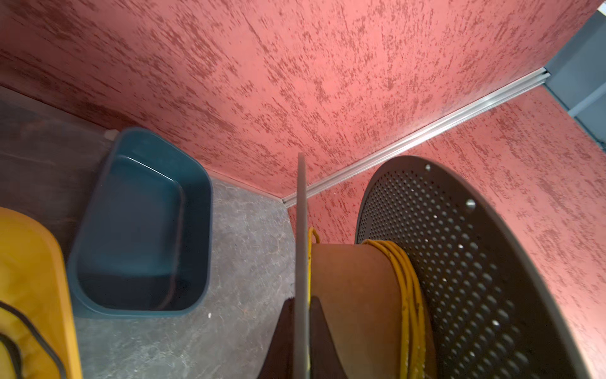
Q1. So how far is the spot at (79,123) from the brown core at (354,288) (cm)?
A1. 42.9

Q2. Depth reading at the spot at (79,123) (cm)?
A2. 31.1

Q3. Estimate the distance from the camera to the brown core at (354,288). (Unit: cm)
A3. 10.6

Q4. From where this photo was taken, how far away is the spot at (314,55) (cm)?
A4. 35.3

